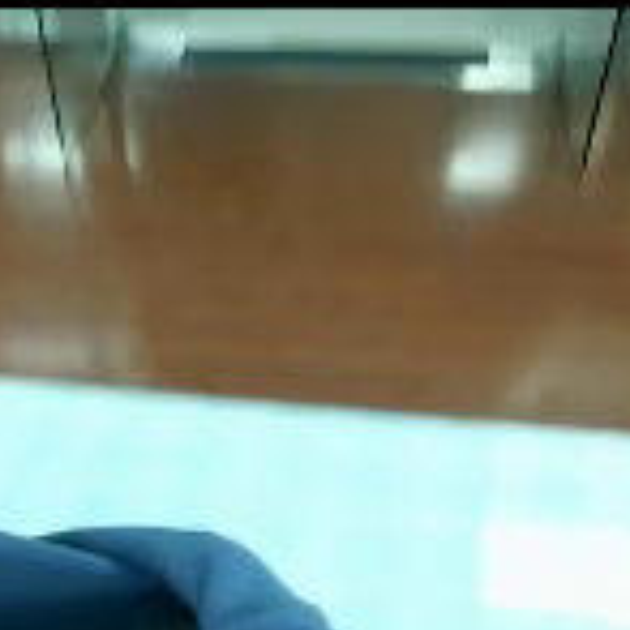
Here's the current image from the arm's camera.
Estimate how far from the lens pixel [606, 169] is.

1.25 m

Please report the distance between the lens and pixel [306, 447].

0.89 m

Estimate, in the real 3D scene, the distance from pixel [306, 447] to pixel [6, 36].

0.94 m

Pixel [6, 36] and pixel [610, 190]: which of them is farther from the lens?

pixel [6, 36]

